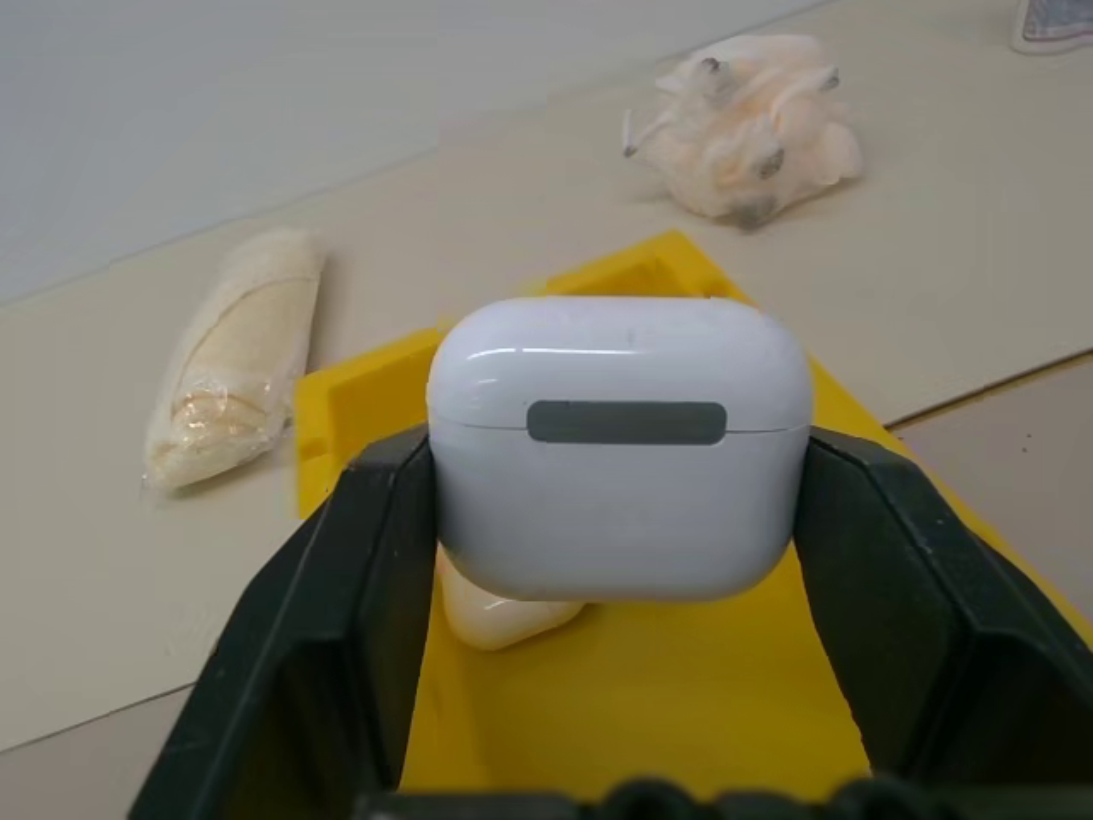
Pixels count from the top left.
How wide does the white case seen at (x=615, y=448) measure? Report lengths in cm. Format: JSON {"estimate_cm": 5}
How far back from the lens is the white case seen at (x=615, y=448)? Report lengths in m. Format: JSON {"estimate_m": 0.08}
